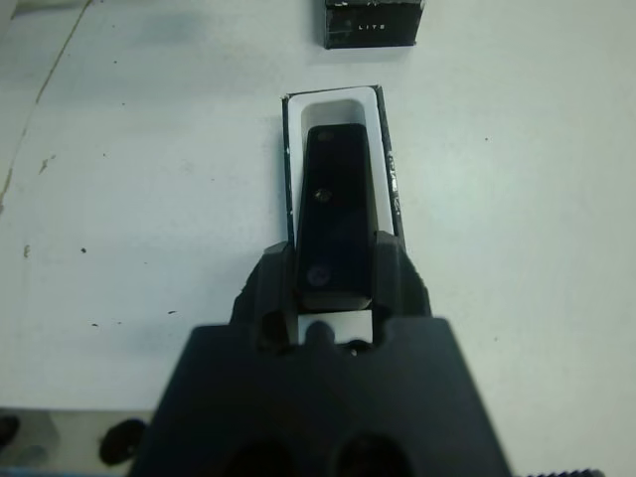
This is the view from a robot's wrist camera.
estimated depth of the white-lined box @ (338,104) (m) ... 0.14
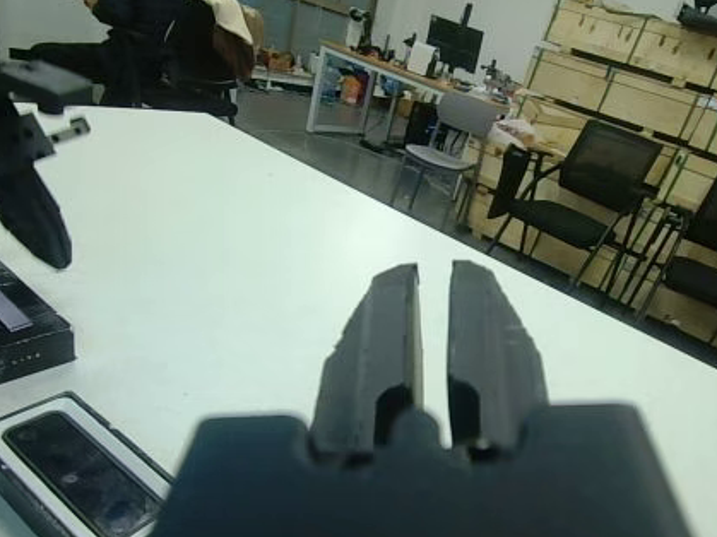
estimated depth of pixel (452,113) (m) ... 2.97
